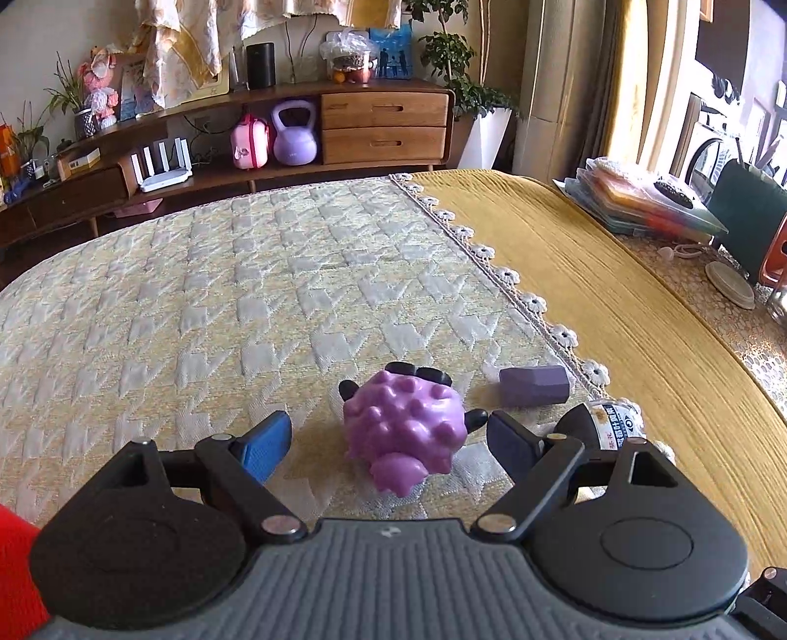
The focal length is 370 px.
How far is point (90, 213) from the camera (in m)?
1.14
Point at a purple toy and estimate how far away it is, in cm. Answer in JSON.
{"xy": [406, 423], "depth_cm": 13.2}
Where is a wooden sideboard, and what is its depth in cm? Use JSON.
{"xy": [381, 125], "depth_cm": 126.7}
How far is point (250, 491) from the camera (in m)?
0.07
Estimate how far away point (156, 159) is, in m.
1.24
